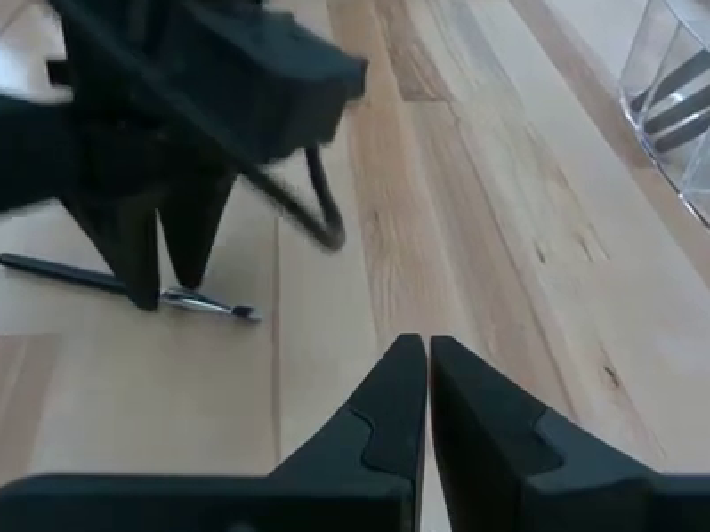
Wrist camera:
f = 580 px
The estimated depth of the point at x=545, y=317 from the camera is 27.4 centimeters.
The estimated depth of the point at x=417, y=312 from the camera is 27.4 centimeters.
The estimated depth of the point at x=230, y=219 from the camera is 31.3 centimeters.
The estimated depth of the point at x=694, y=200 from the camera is 33.8 centimeters.
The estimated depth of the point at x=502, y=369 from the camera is 25.3 centimeters.
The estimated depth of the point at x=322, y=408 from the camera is 23.7 centimeters.
